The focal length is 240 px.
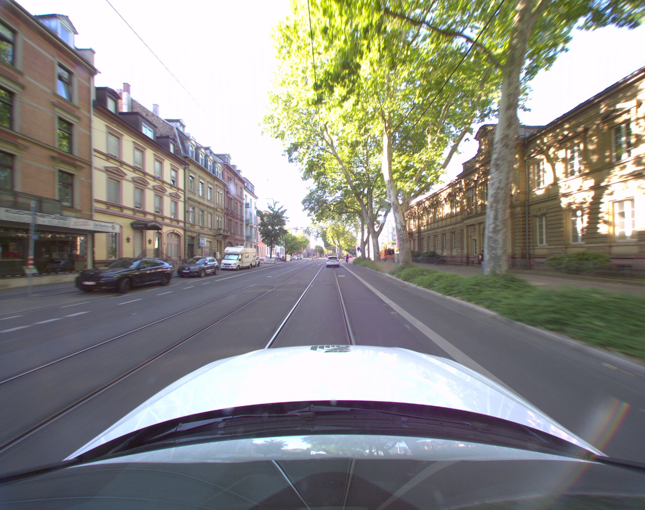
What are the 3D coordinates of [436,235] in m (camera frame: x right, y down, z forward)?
(16.45, -2.61, 36.42)

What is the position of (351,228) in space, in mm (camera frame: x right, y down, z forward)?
(8136, -8172, 79924)

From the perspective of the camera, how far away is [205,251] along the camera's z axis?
109 feet

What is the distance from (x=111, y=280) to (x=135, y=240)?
12.1 m

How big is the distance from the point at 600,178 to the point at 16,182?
107 ft

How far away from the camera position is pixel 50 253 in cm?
1564

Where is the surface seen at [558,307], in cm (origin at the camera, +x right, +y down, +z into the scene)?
(452, 103, 471)

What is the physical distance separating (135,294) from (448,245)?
3294 cm

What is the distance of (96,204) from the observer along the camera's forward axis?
682 inches

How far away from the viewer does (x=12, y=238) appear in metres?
16.4

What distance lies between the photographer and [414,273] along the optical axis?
13573 mm

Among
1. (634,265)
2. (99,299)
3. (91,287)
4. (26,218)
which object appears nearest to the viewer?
(99,299)

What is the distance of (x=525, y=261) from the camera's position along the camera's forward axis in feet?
62.5

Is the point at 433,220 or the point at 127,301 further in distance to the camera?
the point at 433,220

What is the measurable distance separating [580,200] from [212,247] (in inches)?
1494

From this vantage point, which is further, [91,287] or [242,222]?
[242,222]

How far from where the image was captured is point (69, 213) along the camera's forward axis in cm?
1551

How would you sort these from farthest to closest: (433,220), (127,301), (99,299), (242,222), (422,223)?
(242,222) > (422,223) > (433,220) > (99,299) > (127,301)

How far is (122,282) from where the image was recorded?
11.6m

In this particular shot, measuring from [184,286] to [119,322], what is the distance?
8.69 meters

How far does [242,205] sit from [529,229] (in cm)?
4431

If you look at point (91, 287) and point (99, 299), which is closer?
point (99, 299)

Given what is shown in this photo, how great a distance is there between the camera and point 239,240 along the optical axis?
45.8 metres
